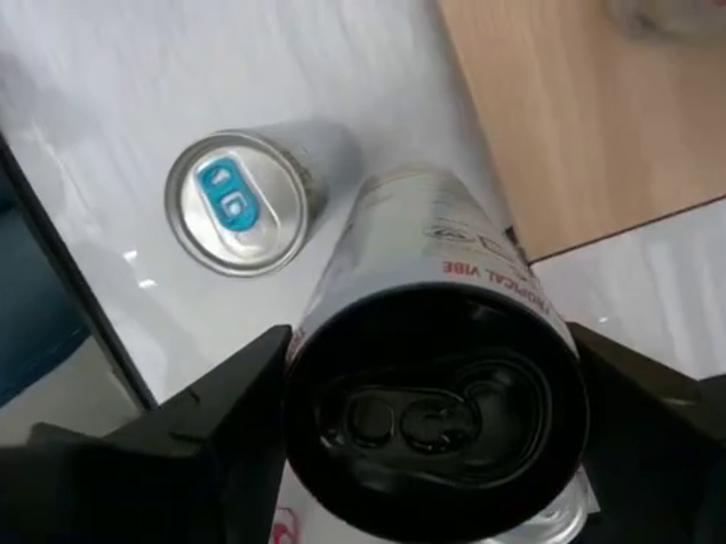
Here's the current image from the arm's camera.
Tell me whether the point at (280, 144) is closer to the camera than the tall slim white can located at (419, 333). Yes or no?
no
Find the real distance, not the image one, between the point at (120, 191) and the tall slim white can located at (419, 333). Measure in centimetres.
Just about 29.7 centimetres.
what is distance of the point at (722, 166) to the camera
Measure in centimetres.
22.3 centimetres.
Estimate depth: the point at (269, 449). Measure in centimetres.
It's about 9.1 centimetres away.
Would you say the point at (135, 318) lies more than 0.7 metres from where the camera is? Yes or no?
no
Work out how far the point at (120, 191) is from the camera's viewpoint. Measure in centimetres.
It's about 32.2 centimetres away.
